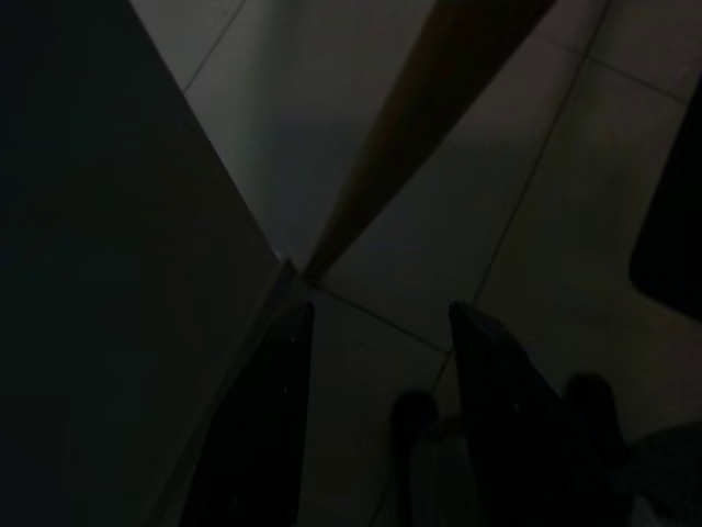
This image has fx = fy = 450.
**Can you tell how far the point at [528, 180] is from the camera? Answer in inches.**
29.3 inches

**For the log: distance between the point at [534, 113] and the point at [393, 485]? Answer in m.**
0.641 meters

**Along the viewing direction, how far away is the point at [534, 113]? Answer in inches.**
30.3 inches

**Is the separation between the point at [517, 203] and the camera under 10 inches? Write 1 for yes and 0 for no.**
0

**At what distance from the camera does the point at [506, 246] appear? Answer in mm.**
720 millimeters

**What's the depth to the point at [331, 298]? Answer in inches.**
27.0 inches

